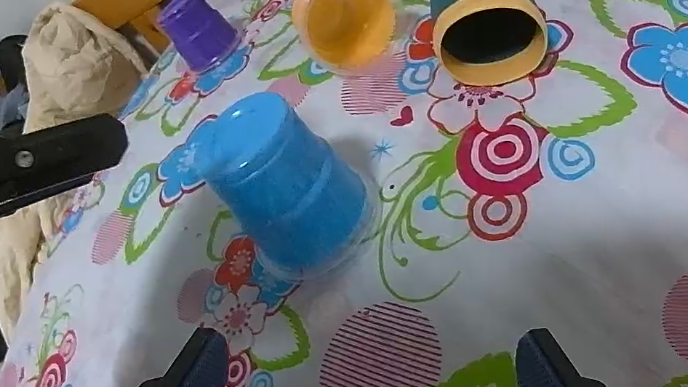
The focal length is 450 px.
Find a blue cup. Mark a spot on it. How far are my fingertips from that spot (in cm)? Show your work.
Where the fingertips would meet: at (374, 340), depth ≈ 12.9 cm
Blue cup: at (303, 206), depth ≈ 20.4 cm
Ahead = object depth - fingertip depth = 20.4 - 12.9 = 7.5 cm
Right of the fingertips ≈ -3.2 cm
Down from the fingertips ≈ -4.1 cm
Total distance = sqrt(ahead^2 + right^2 + down^2) = sqrt(7.5^2 + (-3.2)^2 + (-4.1)^2) = 9.1 cm
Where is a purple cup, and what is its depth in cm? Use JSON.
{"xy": [194, 26], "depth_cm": 40.7}
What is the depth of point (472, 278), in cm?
19.9
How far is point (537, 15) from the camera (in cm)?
21.5
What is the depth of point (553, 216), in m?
0.197
